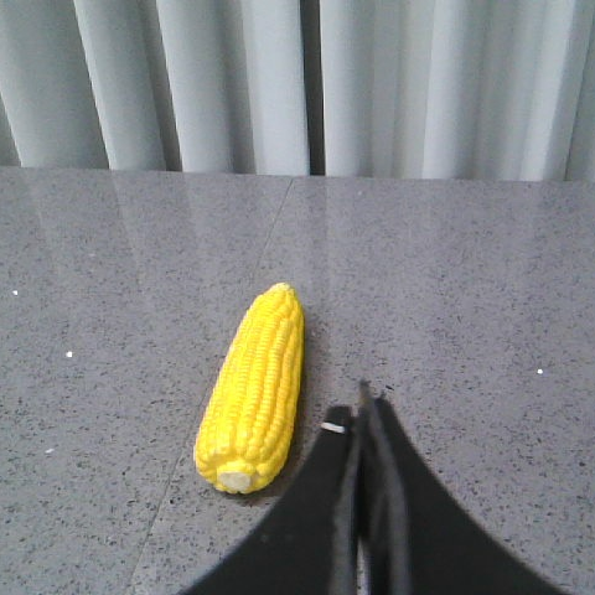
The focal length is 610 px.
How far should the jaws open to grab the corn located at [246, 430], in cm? Just about 4.8 centimeters.
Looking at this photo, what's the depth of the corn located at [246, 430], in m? The camera is 0.324 meters from the corn located at [246, 430].
